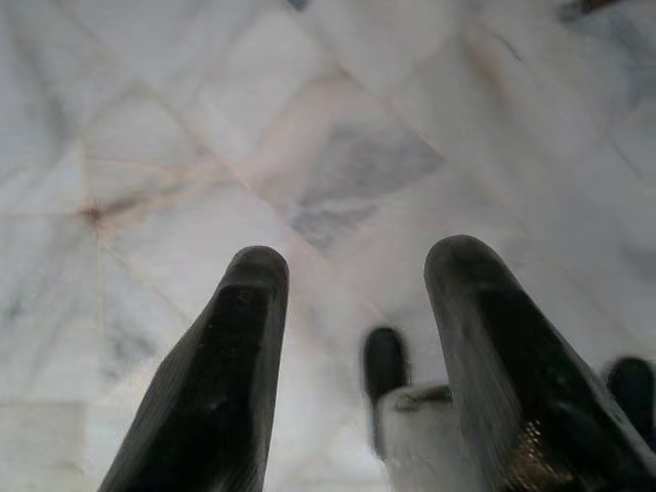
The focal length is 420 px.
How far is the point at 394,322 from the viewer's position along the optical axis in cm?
63.2

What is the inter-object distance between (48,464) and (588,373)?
2.768 feet

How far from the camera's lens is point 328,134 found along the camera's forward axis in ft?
2.19

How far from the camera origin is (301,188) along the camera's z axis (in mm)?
663

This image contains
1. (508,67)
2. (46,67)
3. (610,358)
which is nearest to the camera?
(610,358)

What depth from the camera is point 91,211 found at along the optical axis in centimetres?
69.8

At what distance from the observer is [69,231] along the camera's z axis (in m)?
0.70

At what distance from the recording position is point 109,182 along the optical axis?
2.308 feet

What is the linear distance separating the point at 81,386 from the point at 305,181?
0.49 metres

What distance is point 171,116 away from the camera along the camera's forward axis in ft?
2.34

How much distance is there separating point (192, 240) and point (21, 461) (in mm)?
448

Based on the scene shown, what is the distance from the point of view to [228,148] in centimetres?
68.2

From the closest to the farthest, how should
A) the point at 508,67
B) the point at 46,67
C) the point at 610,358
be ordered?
the point at 610,358 → the point at 508,67 → the point at 46,67

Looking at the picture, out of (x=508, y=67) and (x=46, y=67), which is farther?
(x=46, y=67)

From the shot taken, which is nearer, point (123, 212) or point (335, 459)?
point (335, 459)

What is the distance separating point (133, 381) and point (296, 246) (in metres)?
0.34

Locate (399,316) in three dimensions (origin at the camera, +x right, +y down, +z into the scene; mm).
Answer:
(104, 107, 633)

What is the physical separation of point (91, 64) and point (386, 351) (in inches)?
30.07

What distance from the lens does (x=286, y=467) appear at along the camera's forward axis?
62.6 cm

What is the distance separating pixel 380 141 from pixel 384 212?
113 mm

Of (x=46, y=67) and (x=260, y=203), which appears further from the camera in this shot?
(x=46, y=67)

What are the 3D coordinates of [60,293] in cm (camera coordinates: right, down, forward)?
(-44.4, 7.9, 68.6)

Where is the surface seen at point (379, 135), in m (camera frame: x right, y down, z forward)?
(0.078, -0.173, 0.660)
